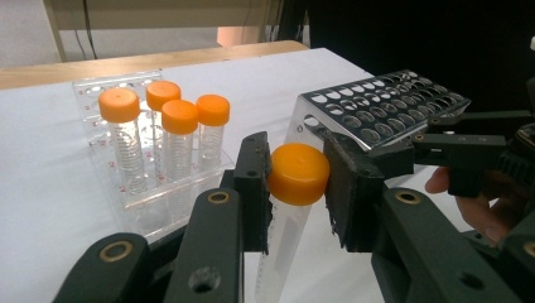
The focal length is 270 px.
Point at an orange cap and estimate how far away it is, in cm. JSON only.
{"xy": [298, 178], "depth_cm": 9.4}
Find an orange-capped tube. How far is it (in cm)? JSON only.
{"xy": [179, 110], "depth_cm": 15.4}
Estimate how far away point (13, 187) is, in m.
0.232
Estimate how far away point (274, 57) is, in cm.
55.1
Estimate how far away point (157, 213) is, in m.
0.191
